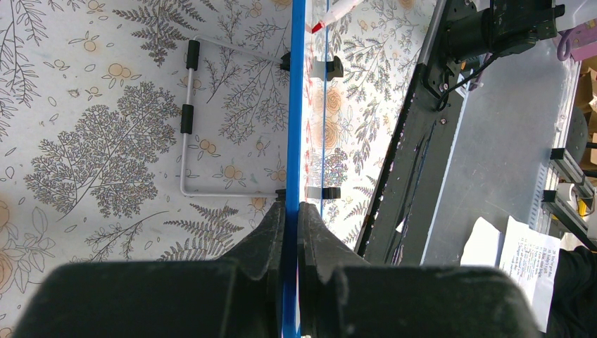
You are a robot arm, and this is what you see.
[request] Is the gripper pointing at the marker tightly enough, meaning within 2 centimetres?
[a] Yes
[b] No
[reply] b
[request] Tell me how far into the scene the marker sits, measured from the camera.
[a] 10.1 centimetres
[b] 29.8 centimetres
[c] 17.3 centimetres
[d] 5.9 centimetres
[reply] c
